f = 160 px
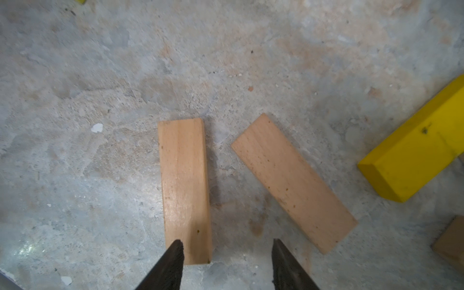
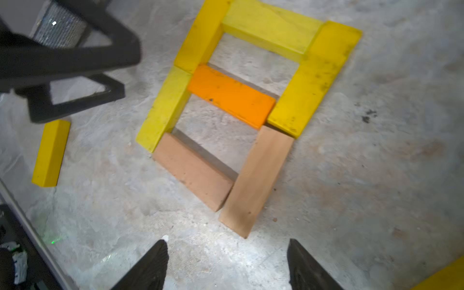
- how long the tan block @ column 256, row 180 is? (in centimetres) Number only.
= 9
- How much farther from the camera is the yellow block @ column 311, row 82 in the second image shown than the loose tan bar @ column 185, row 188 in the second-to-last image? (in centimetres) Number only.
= 3
